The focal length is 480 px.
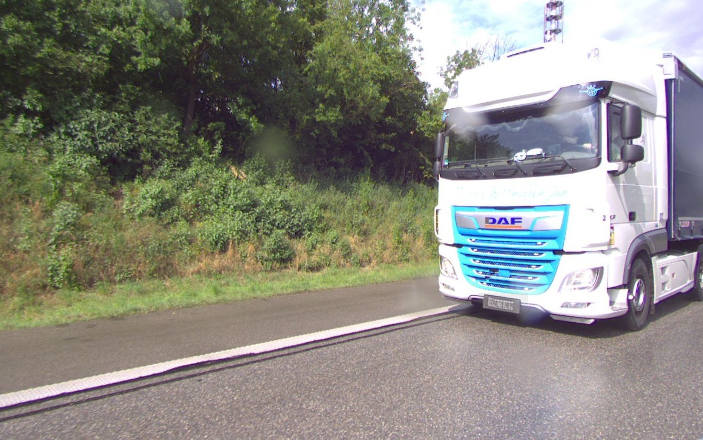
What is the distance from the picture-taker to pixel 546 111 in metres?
6.65

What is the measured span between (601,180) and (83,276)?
9502mm

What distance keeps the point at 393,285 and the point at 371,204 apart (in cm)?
812

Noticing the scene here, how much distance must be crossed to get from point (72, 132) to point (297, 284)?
8026 mm

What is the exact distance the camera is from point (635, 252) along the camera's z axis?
254 inches

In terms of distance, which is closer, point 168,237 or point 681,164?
point 681,164

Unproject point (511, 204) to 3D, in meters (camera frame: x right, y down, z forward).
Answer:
(2.23, -0.20, 6.81)

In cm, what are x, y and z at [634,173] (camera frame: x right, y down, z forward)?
(369, -59, 648)

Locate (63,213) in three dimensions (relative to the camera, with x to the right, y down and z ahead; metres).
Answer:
(-6.50, -0.14, 10.35)

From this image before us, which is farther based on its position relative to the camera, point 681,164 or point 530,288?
point 681,164

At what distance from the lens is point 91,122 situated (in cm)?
1287

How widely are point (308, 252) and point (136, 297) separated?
6.00m

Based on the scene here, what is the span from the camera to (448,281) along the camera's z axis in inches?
300

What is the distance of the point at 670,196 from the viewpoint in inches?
295

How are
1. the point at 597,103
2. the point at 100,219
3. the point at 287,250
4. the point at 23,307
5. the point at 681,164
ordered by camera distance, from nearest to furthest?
1. the point at 597,103
2. the point at 681,164
3. the point at 23,307
4. the point at 100,219
5. the point at 287,250

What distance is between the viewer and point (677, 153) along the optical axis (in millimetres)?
7817

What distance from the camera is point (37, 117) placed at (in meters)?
14.8

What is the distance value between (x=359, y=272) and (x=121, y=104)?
846 cm

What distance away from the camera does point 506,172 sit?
6748 mm

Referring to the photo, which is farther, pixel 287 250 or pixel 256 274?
pixel 287 250

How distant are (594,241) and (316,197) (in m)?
12.1

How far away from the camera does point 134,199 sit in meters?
12.5

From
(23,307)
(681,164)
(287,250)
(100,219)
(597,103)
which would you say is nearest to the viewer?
(597,103)
